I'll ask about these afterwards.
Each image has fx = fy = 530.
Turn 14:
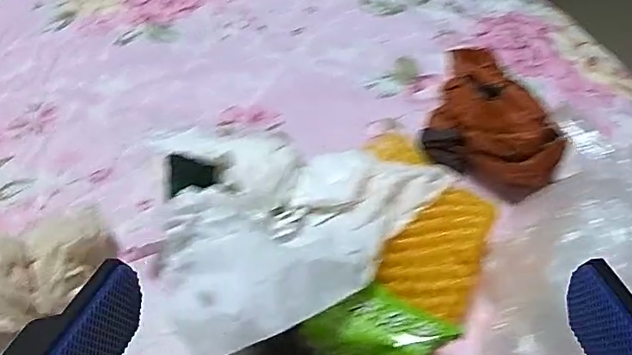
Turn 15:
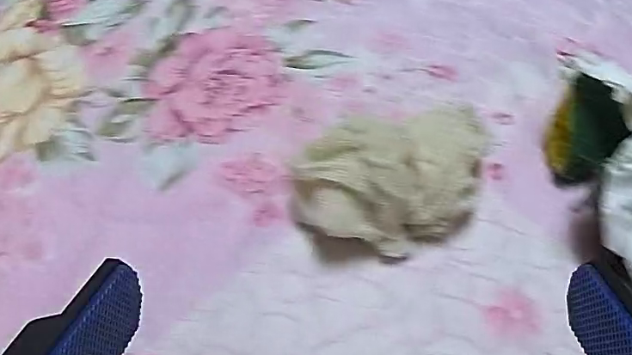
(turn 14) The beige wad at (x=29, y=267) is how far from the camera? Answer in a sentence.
It's roughly 206mm from the lens.
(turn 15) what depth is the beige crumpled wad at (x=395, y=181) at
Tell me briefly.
Around 189mm.
